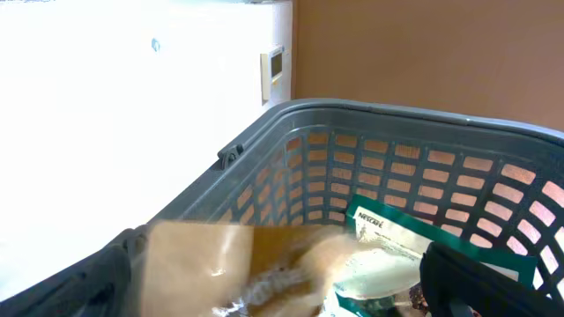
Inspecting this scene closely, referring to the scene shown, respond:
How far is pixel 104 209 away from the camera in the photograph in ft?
1.183

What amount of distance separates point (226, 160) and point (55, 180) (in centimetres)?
20.8

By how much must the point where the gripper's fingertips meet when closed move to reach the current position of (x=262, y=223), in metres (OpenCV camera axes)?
(-0.021, 0.033, 0.201)

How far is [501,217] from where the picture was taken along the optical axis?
0.304 meters

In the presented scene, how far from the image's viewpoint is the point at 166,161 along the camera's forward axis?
1.492ft

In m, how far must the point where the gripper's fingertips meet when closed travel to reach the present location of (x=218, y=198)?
0.130

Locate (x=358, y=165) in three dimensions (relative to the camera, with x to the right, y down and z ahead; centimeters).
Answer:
(9.2, 0.7, 35.0)

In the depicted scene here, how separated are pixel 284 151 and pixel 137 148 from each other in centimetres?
21.8

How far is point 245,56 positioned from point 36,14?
0.406 metres

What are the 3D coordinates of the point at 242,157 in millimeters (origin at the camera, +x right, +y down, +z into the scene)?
(-34, -2, 243)

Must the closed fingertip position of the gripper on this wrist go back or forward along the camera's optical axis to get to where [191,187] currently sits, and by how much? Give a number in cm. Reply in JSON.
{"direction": "forward", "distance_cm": 11.1}

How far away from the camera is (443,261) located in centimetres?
8.4

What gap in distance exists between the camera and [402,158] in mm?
329

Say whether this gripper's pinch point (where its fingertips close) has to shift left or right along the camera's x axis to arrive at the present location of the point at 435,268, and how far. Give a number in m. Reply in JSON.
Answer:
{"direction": "right", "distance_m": 0.049}

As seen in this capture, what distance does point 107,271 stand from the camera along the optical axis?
0.268ft

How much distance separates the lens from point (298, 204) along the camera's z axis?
37.2 centimetres

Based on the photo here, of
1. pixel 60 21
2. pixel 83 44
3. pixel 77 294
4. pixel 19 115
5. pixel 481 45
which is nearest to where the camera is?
pixel 77 294

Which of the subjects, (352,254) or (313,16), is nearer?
(352,254)

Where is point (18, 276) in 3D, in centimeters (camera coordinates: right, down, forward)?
(-26.3, 11.7, 28.3)

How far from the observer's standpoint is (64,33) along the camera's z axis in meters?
0.286

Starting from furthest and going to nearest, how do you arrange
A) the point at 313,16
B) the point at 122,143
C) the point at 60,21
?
the point at 313,16 → the point at 122,143 → the point at 60,21

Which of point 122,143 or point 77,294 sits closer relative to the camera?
point 77,294

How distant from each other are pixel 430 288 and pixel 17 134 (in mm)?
345

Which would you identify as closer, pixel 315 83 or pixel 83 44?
pixel 83 44

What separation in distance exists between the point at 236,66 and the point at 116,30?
28.8cm

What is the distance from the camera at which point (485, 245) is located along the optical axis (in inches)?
12.92

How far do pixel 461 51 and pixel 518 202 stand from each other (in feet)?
2.034
